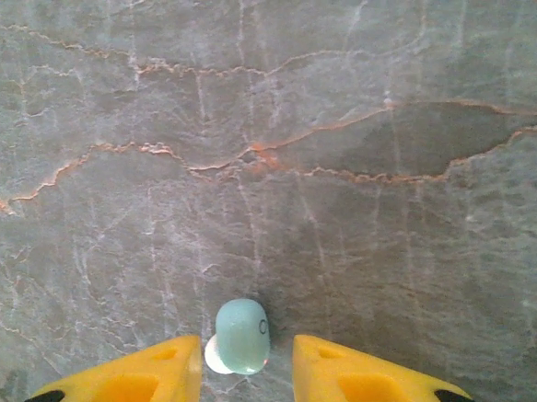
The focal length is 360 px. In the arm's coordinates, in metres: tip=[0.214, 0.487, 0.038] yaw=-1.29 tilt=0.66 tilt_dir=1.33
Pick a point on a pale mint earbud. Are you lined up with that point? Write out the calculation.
Pale mint earbud: at (239, 348)
Where the gripper would land if lowered straight down: (264, 339)
Error right in the picture ≈ -0.006 m
Error up in the picture ≈ -0.003 m
Picture right, in the arm's axes = (cos(yaw), sin(yaw)) = (cos(-1.29), sin(-1.29)) = (0.277, -0.961)
Picture up, in the arm's axes = (-sin(yaw), cos(yaw)) = (0.961, 0.277)
Move = error right * picture right + error up * picture up = -0.006 * (0.277, -0.961) + (-0.003) * (0.961, 0.277) = (-0.005, 0.005) m
Target = tip + move = (0.214, 0.487) + (-0.005, 0.005) = (0.209, 0.492) m
Distance to move = sqrt((-0.005)^2 + 0.005^2) = 0.007 m
Lined up (within 0.02 m)? 0.007 < 0.02, so yes
